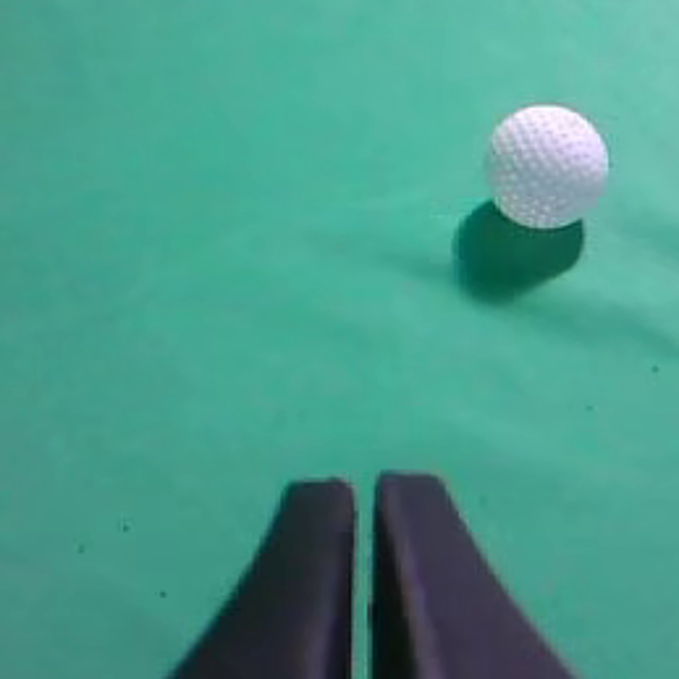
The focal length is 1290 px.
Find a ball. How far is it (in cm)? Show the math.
Pixel: (546, 161)
Endpoints: (547, 106), (547, 229)
Size in pixels = 229 - 106 = 123 px
True size ≈ 3.9 cm
Distance = focal length * true size / size in pixels = 1290 * 3.9 / 123 = 40.9 cm
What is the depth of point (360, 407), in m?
0.39
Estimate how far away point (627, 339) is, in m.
0.40
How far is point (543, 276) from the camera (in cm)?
41.6
